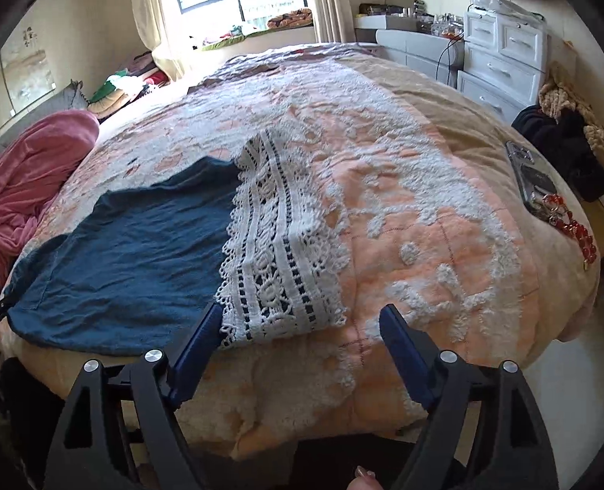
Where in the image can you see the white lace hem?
(280, 254)

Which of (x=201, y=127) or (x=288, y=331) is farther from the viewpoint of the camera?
(x=201, y=127)

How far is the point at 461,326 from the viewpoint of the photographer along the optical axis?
0.390ft

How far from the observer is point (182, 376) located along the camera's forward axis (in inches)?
2.51

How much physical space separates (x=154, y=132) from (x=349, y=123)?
518mm

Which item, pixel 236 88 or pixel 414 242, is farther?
pixel 236 88

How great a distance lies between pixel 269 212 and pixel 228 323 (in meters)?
0.08

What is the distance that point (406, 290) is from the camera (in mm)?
137

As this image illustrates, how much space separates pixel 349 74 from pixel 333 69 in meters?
0.09

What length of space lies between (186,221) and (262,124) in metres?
0.22

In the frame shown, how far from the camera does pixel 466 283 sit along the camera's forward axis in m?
0.13

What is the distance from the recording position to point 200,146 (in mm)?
341

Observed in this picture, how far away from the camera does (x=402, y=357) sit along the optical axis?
0.08 metres

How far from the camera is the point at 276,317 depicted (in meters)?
0.12

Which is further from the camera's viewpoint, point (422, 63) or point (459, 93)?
point (422, 63)

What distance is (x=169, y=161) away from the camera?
331 millimetres

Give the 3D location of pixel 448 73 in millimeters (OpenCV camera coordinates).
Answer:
(824, -963, 895)

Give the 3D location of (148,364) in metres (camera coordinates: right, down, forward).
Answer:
(-0.051, 0.040, 0.060)

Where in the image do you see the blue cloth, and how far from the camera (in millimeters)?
(139, 254), 192 millimeters
